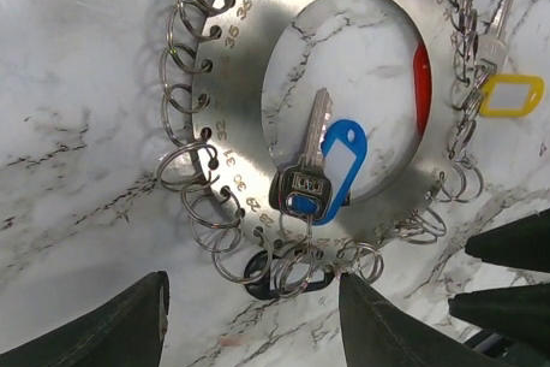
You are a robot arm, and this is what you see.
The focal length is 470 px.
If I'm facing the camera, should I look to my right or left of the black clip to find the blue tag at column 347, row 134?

Left.

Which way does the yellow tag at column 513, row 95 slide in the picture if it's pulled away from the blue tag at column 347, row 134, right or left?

Right.

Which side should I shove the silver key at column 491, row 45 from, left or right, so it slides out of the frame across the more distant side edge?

Right.

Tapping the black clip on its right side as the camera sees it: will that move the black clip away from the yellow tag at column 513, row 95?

Yes.

